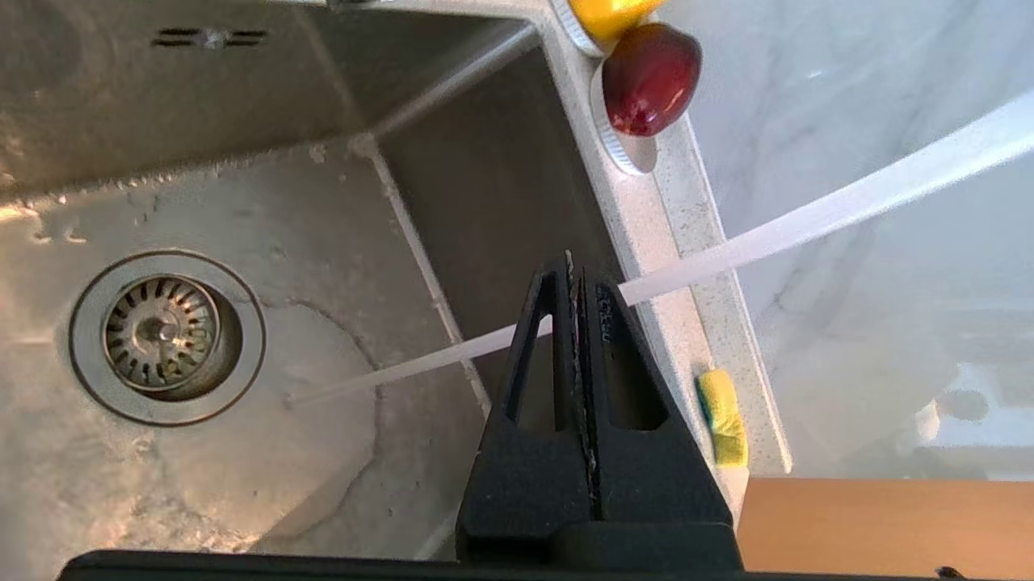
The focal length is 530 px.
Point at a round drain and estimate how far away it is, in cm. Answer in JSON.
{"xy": [166, 336], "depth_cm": 35.8}
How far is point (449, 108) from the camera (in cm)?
49.0
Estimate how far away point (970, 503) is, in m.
0.521
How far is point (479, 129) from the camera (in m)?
0.485
